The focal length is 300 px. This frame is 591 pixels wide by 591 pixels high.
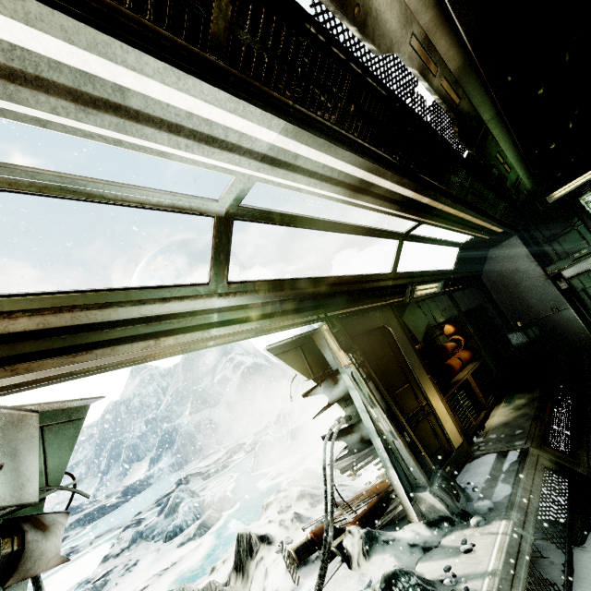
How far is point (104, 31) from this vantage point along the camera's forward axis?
1.21 m

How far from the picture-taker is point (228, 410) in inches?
1834

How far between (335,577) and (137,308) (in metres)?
3.61

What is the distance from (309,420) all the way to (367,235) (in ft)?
53.1

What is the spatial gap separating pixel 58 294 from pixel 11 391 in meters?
0.67

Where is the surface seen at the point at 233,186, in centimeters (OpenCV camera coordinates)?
(-49, -86, 233)

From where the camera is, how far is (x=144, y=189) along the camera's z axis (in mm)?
2014

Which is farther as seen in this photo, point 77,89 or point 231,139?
point 231,139

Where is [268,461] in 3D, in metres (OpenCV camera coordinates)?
(-1.52, 9.23, 16.45)

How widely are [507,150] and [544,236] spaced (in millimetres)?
5732

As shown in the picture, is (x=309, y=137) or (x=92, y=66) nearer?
(x=92, y=66)

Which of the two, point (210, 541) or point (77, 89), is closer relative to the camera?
point (77, 89)

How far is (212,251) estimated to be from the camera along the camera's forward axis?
2.58m

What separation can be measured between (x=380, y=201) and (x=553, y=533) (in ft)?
13.4

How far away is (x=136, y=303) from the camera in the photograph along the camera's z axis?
2242 millimetres

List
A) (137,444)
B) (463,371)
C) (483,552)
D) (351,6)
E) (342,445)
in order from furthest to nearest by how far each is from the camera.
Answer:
1. (137,444)
2. (342,445)
3. (463,371)
4. (483,552)
5. (351,6)

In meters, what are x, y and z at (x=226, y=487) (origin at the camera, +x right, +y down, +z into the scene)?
(-3.67, 10.22, 15.77)

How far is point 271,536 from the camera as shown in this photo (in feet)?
16.9

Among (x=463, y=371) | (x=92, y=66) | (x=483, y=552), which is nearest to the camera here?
(x=92, y=66)

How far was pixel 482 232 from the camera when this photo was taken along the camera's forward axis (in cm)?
740

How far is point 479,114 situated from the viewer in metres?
3.95

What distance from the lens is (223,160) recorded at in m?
2.06

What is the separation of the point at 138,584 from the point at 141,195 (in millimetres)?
11753
